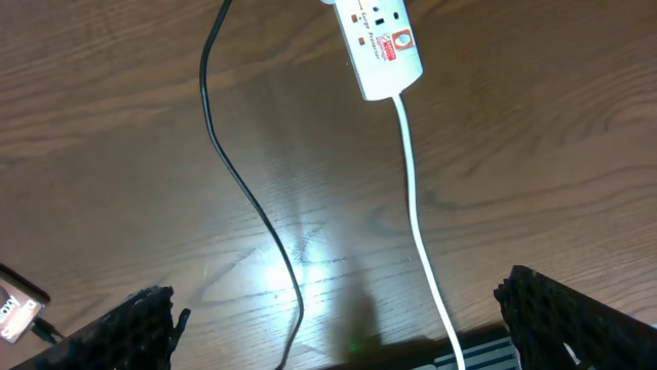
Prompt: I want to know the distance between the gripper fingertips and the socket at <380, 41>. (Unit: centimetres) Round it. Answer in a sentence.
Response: That's about 30cm.

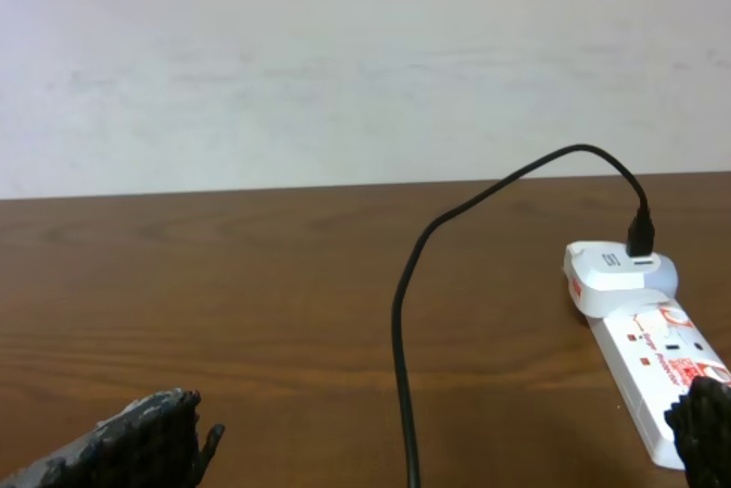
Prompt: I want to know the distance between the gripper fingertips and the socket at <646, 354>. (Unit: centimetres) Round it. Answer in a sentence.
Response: That's about 26cm.

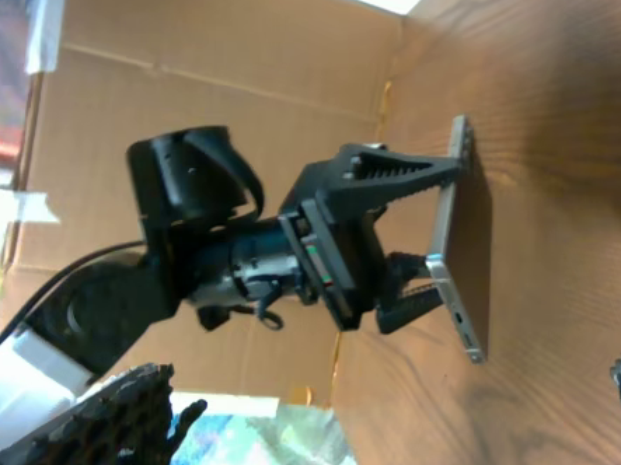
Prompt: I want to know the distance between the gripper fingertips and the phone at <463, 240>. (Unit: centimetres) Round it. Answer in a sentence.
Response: That's about 16cm.

